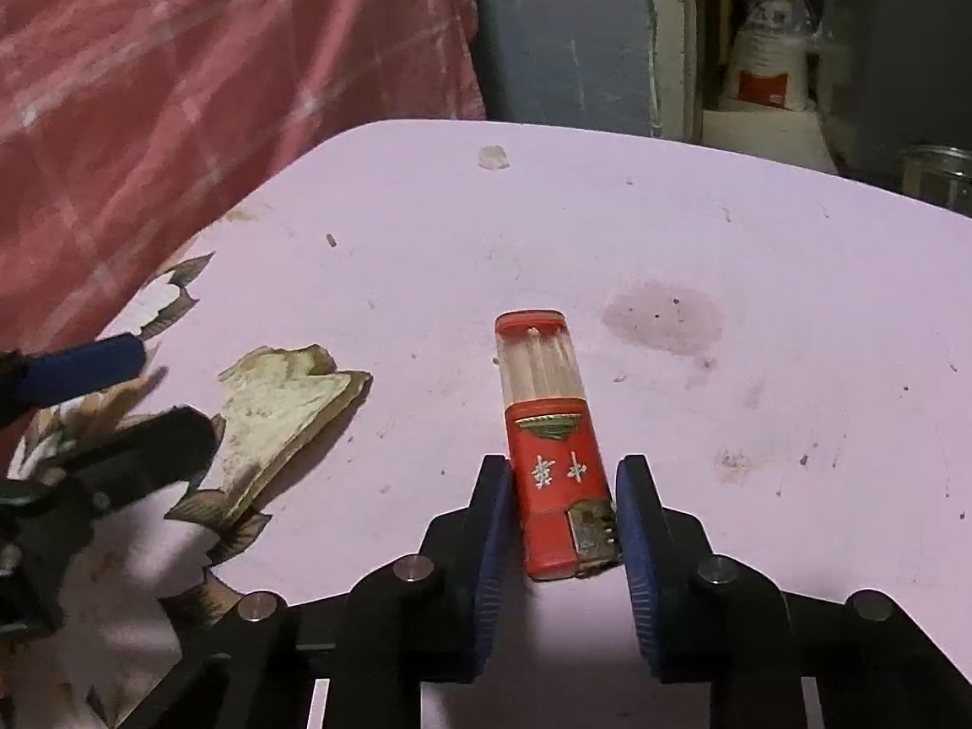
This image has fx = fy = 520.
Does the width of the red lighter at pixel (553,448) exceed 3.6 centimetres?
No
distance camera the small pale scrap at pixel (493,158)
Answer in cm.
Approx. 25 centimetres
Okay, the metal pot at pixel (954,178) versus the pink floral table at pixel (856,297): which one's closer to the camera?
The pink floral table
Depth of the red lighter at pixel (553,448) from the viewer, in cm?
Approx. 12 centimetres
